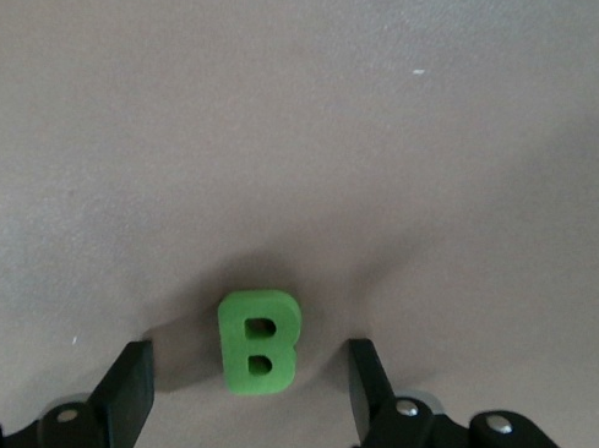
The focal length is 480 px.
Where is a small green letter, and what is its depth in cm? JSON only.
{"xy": [260, 322], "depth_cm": 14.6}
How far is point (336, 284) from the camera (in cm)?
14.8
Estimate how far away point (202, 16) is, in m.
0.141
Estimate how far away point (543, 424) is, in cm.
15.1
